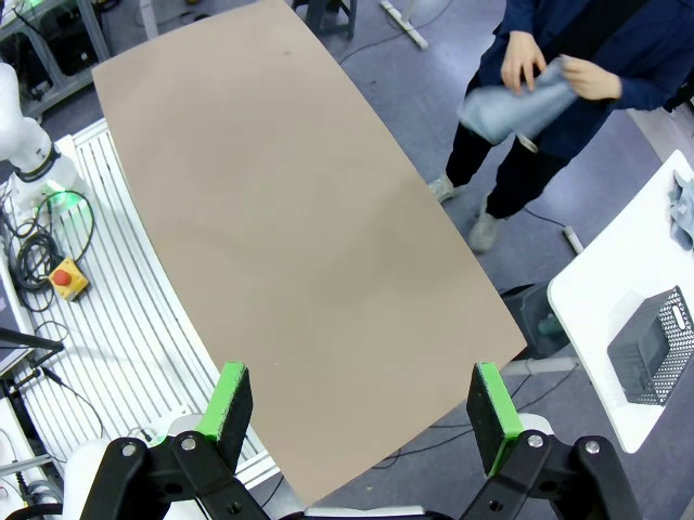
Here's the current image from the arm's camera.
Along the optical axis, the spot at pixel (359, 40) is offset behind the spot at pixel (332, 159) by 126.9 cm.
Along the optical axis, the spot at pixel (555, 428) is offset behind the spot at pixel (110, 271) by 88.8 cm.
Along the optical axis, the spot at pixel (367, 477) is offset behind the spot at pixel (136, 118) by 71.5 cm.
The distance from the camera to the spot at pixel (102, 148) is 90.7 cm.
The vector from the spot at pixel (332, 159) to the spot at pixel (136, 118) has a length of 49.1 cm.
The spot at pixel (555, 428) and the spot at pixel (102, 148) sit about 225.8 cm from each other.
